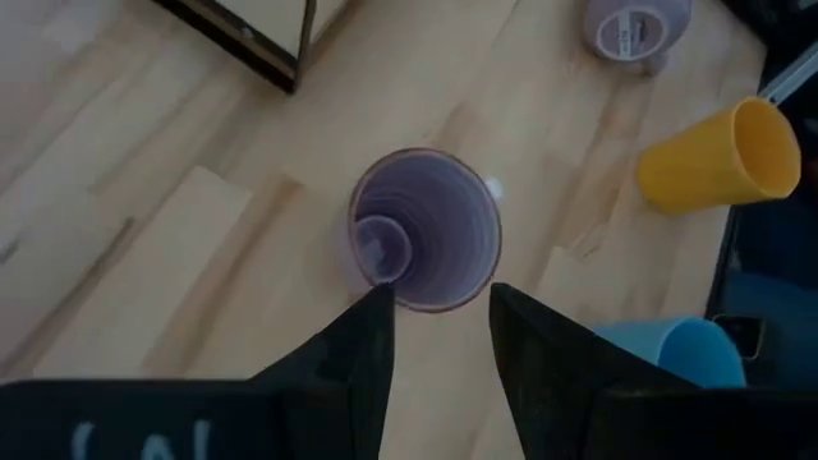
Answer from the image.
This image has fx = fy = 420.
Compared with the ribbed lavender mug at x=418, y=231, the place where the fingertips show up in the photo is lower.
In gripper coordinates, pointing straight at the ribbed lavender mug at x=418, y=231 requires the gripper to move down.
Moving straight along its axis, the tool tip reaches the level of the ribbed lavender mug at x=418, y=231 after 17.6 cm.
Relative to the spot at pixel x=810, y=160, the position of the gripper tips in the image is lower.
